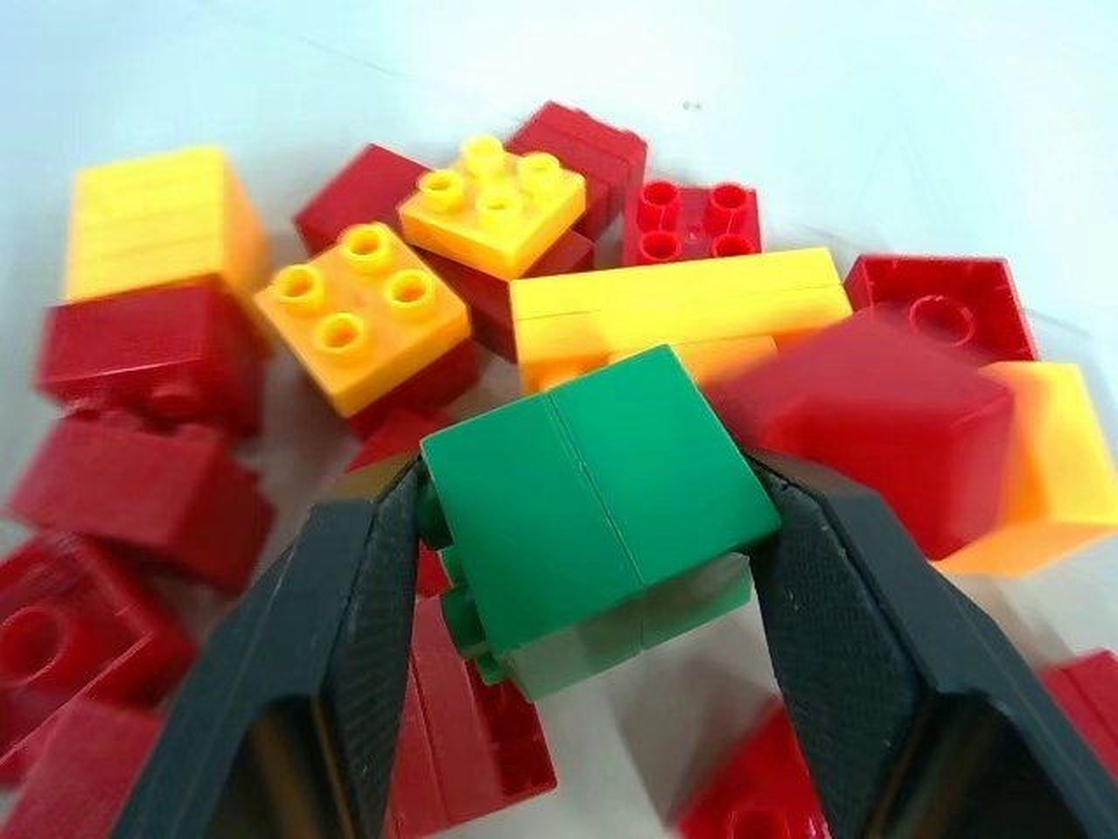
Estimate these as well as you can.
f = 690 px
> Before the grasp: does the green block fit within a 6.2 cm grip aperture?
yes
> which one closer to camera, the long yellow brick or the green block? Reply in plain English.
The green block sits closer.
